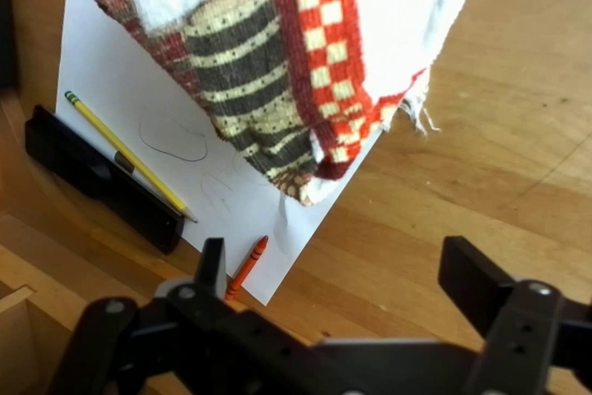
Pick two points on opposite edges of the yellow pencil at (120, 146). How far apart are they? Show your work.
True span ≈ 18.1 cm
Edges: (65, 92), (196, 222)
Span in the image = √((196 - 65)² + (222 - 92)²) = 185 px
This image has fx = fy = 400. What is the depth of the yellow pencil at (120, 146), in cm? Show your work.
Distance from the camera = focal length · true span / span in the image = 400 · 18.1 / 185 = 39.1 cm
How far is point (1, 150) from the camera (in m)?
0.456
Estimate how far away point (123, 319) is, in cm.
10.2
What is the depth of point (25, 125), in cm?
40.4
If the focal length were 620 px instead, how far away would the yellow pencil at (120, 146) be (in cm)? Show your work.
Distance from the camera = focal length · true span / span in the image = 620 · 18.1 / 185 = 60.7 cm
